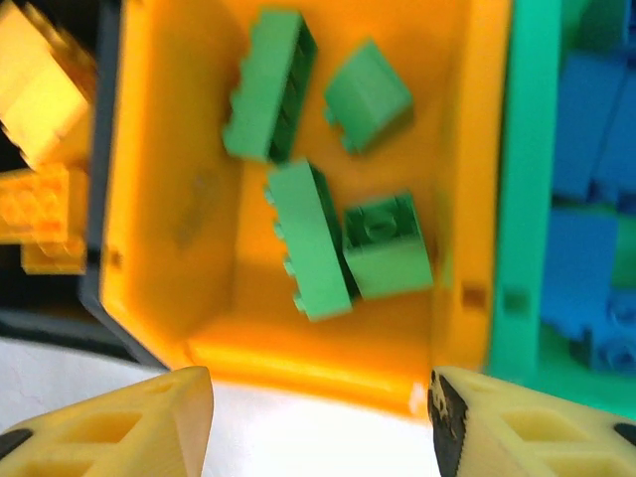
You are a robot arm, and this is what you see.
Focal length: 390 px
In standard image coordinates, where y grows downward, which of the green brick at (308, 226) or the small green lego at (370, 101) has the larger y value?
The green brick.
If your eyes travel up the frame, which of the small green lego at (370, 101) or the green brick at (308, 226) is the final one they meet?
The small green lego.
